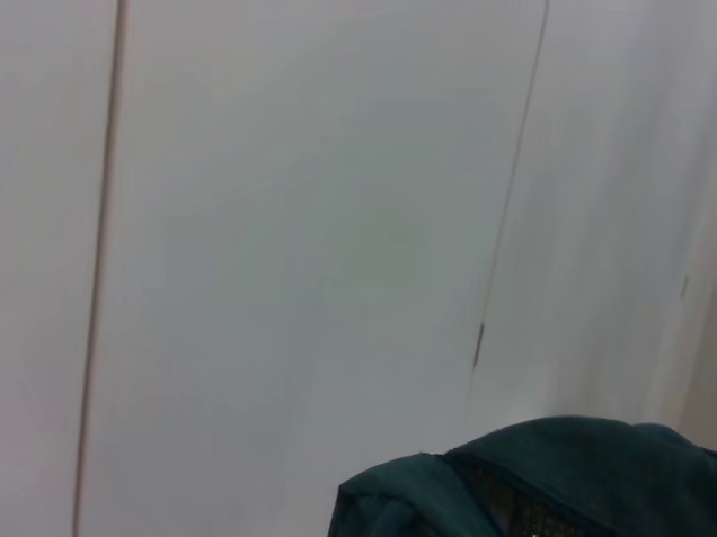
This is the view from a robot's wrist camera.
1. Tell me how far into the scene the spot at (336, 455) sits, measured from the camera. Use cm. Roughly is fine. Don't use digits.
Forty-five centimetres.
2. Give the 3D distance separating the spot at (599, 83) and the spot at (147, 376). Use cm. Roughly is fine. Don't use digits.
Fifty-two centimetres.
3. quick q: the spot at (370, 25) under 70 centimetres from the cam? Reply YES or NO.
YES.
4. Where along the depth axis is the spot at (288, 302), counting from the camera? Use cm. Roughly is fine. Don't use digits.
Thirty-eight centimetres.
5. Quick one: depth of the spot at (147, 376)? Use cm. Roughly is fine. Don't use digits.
Thirty-one centimetres.
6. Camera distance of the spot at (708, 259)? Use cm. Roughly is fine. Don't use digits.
One hundred twenty-eight centimetres.
